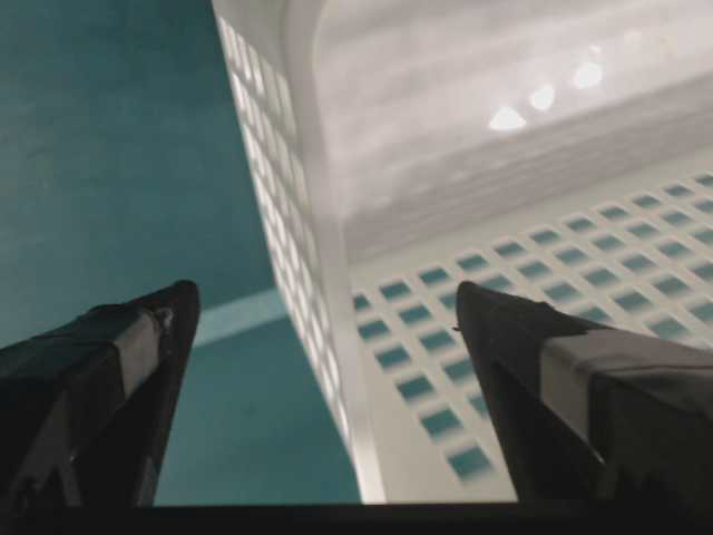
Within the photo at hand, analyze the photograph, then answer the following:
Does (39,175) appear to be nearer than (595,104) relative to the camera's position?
Yes

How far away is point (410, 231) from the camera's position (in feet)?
0.89

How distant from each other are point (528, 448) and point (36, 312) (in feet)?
0.58

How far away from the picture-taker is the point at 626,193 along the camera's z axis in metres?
0.28

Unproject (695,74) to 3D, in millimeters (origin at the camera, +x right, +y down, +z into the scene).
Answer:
(145, -78, 292)

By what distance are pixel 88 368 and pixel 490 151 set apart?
0.665 ft

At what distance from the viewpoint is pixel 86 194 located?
0.758ft

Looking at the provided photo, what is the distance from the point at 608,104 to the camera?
283mm

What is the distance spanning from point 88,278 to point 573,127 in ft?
0.63

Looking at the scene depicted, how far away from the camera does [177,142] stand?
0.768 feet

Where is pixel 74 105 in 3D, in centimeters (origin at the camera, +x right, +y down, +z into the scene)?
(-8.4, -4.9, 22.0)

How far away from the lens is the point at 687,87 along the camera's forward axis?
0.29 m

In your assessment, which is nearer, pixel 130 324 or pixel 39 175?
pixel 130 324

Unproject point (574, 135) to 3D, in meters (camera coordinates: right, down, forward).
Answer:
(0.092, -0.051, 0.282)

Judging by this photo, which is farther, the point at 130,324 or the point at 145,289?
the point at 145,289

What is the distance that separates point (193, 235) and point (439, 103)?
0.327 ft

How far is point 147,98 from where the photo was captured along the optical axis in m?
0.23

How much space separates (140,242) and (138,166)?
27mm

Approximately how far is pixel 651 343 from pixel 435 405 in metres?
0.11

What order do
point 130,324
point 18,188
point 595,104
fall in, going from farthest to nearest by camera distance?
point 595,104, point 18,188, point 130,324

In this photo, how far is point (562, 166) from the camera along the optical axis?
28.5 centimetres

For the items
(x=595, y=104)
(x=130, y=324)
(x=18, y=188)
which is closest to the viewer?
(x=130, y=324)

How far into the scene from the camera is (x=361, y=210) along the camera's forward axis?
26.1 cm
